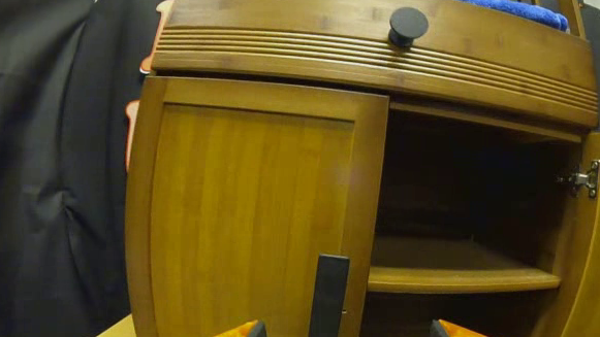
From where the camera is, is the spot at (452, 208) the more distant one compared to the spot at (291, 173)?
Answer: Yes
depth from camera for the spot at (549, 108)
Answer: The distance from the camera to the spot at (549, 108) is 11.7 inches.
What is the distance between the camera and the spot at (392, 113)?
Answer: The spot at (392, 113) lies at roughly 14.1 inches from the camera.
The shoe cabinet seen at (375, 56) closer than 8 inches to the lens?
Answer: No
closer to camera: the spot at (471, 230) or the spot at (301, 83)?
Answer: In the depth comparison of the spot at (471, 230) and the spot at (301, 83), the closer one is the spot at (301, 83).
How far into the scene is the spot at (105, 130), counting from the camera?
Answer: The distance between the camera and the spot at (105, 130) comes out to 37.2 inches.
